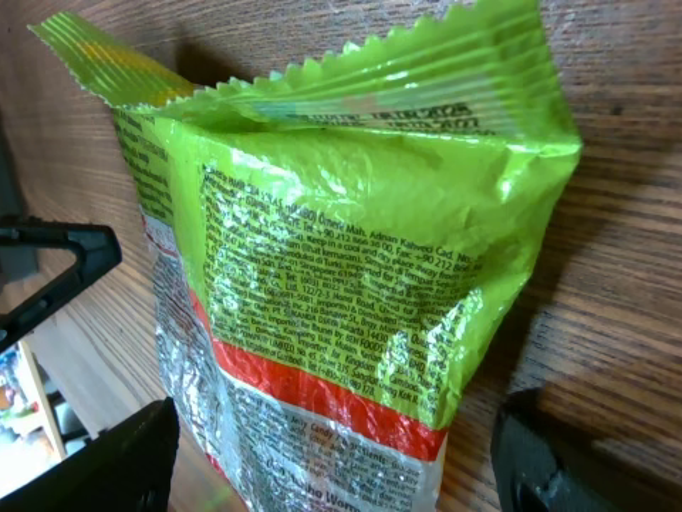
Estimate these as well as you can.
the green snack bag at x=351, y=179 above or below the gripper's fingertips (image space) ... above
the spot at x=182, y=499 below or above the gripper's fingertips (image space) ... below
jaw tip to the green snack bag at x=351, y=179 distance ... 5.1 cm
